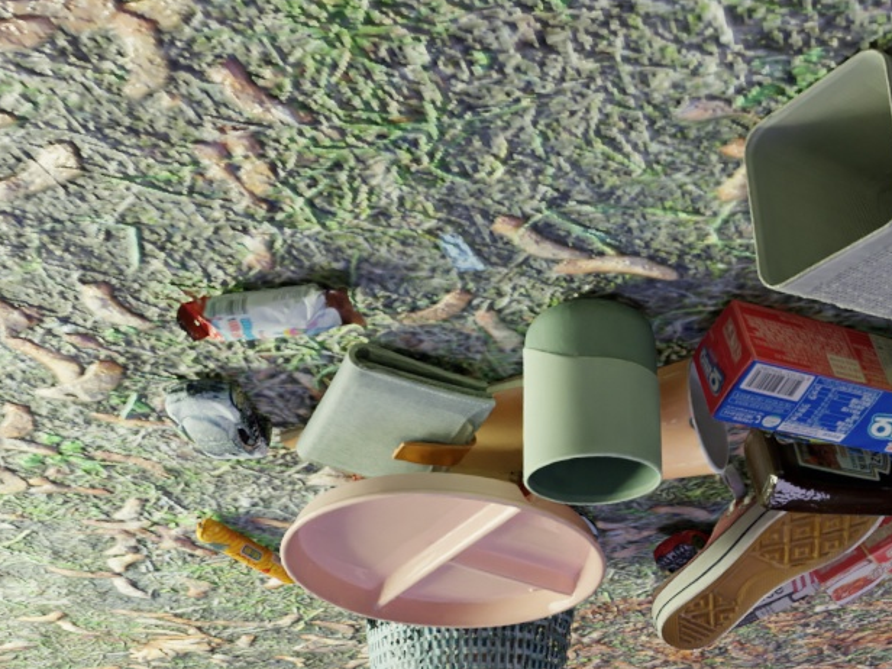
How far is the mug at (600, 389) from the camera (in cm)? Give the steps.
Edge pixels: (591, 297), (591, 506)
True size ≈ 12.7 cm
Size in pixels = 506 − 297 = 209 px
Focal length ≈ 1330 px
Distance = focal length × true size ÷ size in pixels = 1330 × 12.7 ÷ 209 = 80.8 cm
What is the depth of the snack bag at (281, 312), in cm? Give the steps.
Edge pixels: (178, 323), (353, 304)
True size ≈ 10.2 cm
Size in pixels = √((353 − 178)² + (323 − 304)²) = 176 px
Distance = focal length × true size ÷ size in pixels = 1330 × 10.2 ÷ 176 = 77.1 cm
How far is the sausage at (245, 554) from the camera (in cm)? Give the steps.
Edge pixels: (195, 530), (293, 581)
True size ≈ 9.9 cm
Size in pixels = √((293 − 195)² + (581 − 530)²) = 110 px
Distance = focal length × true size ÷ size in pixels = 1330 × 9.9 ÷ 110 = 119.7 cm
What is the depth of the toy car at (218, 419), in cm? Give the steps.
Edge pixels: (184, 381), (255, 459)
True size ≈ 7.2 cm
Size in pixels = √((255 − 184)² + (459 − 381)²) = 105 px
Distance = focal length × true size ÷ size in pixels = 1330 × 7.2 ÷ 105 = 91.2 cm
